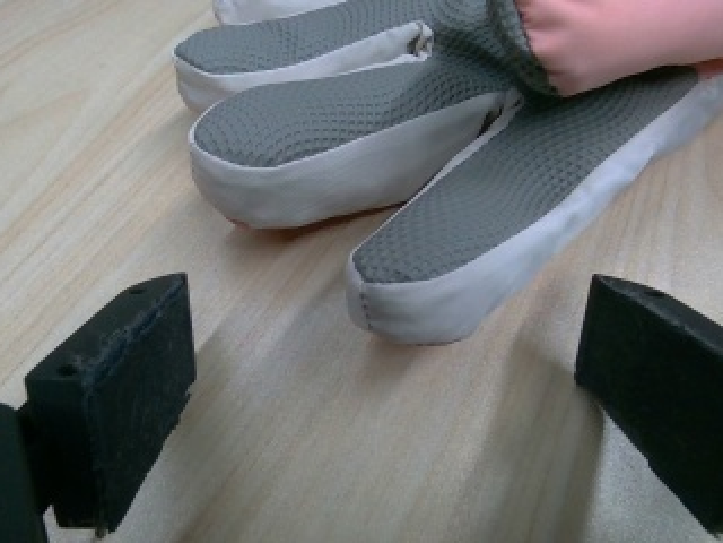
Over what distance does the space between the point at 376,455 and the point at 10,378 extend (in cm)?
7.7

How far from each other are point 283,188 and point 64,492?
6.1 centimetres

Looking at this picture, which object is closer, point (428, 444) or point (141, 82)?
point (428, 444)

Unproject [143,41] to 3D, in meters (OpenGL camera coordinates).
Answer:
(-0.068, 0.071, -0.148)

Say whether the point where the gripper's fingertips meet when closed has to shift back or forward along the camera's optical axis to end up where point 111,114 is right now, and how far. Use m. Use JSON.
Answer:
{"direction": "forward", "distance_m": 0.021}

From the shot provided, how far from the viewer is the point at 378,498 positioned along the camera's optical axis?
0.298 ft

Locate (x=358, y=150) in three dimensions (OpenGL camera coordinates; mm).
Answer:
(-1, 24, -99)

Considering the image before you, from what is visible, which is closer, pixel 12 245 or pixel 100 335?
pixel 100 335

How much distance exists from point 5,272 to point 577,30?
0.130m

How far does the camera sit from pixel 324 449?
95 mm

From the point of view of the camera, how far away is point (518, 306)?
111 mm

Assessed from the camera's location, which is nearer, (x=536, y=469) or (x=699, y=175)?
(x=536, y=469)

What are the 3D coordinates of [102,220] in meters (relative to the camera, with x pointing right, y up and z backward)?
(-0.063, 0.012, -0.117)

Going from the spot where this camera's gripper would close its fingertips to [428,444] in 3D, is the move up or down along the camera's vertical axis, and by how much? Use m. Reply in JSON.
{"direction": "down", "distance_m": 0.027}

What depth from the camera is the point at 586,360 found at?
9.9cm

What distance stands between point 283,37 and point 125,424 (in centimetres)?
9.1

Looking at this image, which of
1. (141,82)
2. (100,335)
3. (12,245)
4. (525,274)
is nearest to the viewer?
(100,335)

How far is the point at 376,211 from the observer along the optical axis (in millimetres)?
121

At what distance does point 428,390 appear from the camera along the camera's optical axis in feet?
0.330

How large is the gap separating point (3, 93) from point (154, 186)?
0.060m

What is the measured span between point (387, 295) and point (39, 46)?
14.2 cm

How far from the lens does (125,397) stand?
65 mm

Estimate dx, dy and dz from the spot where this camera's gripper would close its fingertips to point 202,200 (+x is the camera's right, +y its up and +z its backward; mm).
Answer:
(-46, 24, -8)

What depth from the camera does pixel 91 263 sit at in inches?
4.38

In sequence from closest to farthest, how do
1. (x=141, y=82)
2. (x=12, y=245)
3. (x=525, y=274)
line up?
(x=525, y=274)
(x=12, y=245)
(x=141, y=82)

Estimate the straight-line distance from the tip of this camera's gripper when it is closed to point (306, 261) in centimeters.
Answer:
2.1

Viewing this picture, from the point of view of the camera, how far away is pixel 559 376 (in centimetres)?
10.3
